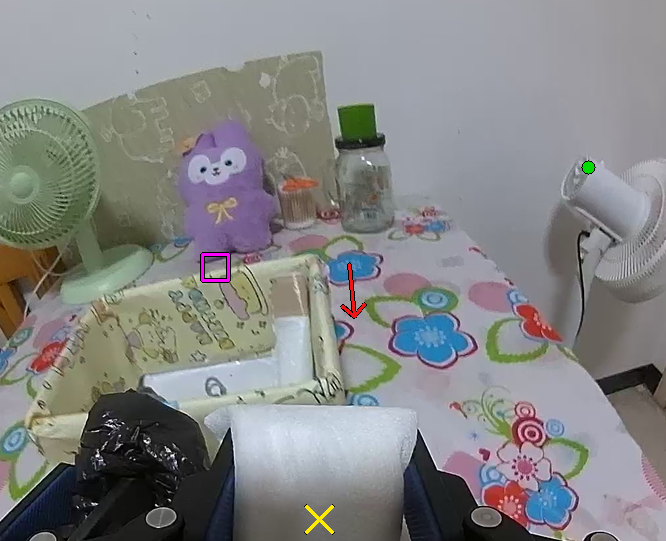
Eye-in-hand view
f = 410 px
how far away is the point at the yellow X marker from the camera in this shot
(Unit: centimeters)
8.6
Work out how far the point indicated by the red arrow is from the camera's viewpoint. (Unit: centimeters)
40.5
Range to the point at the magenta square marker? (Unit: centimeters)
56.2
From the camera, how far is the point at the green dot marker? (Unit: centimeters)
56.9
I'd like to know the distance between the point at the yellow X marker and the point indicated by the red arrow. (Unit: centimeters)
32.0
